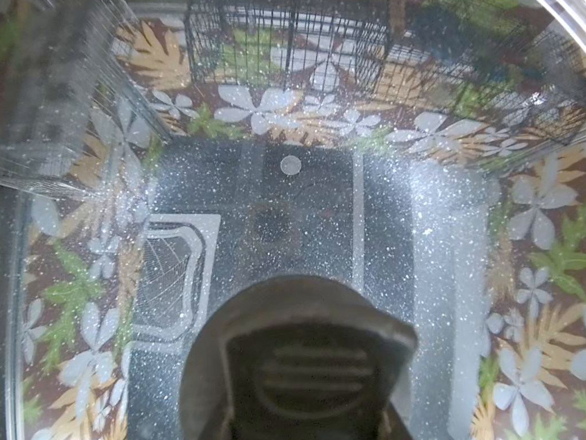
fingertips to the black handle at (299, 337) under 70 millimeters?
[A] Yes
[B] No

A

